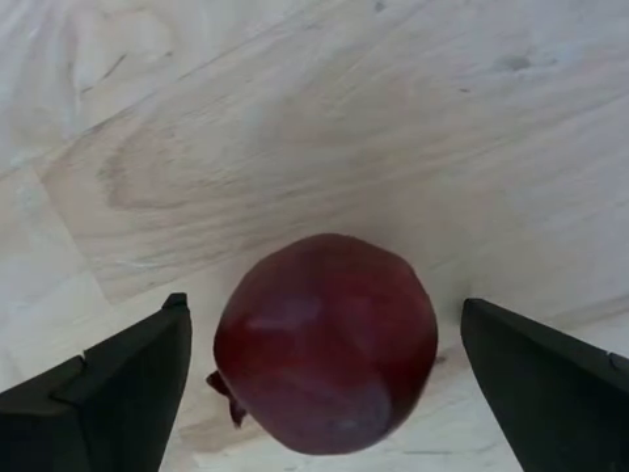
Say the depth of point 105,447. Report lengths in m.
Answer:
approximately 0.064 m
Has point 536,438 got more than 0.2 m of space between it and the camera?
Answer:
no
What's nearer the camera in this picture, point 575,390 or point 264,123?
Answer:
point 575,390
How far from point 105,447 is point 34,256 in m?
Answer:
approximately 0.079 m
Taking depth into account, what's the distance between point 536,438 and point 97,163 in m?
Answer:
approximately 0.118 m
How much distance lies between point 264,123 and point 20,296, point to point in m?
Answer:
approximately 0.093 m
